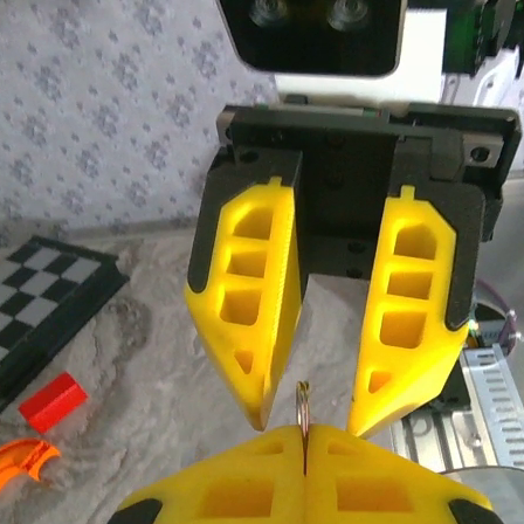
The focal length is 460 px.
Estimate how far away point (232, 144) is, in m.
0.149
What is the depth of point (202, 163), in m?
0.734
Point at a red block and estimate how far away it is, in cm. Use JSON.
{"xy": [61, 397], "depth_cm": 49.4}
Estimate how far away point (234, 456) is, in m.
0.076
